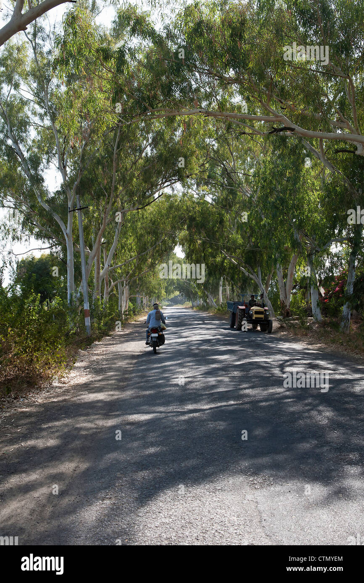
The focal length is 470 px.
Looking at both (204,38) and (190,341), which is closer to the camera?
(204,38)

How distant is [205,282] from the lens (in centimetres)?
5881

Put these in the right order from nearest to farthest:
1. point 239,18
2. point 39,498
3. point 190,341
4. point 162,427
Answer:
point 39,498 < point 162,427 < point 239,18 < point 190,341

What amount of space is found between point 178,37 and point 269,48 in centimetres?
289

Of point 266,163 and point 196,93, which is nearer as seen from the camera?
point 196,93

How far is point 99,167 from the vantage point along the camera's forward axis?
23.1 m

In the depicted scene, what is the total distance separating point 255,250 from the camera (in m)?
31.8

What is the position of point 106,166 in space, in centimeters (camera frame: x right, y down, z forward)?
(-374, -624, 2328)

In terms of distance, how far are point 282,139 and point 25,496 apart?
1598 cm

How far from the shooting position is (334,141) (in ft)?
61.8

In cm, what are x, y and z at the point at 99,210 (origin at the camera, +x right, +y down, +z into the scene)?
(-435, -431, 2472)

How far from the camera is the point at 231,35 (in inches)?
523

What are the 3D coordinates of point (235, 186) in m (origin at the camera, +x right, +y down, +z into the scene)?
(3.51, -6.95, 30.78)

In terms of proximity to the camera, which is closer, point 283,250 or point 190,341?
point 190,341

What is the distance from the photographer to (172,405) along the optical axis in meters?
7.91

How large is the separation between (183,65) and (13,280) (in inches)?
323

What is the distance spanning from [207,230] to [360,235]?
18897 mm

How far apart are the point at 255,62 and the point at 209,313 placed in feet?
154

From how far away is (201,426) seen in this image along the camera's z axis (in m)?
6.52

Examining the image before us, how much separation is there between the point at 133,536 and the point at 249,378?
689 centimetres

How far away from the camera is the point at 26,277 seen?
1071 centimetres

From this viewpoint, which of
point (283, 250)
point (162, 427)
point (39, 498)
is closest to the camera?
point (39, 498)

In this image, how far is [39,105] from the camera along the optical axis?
2306 cm
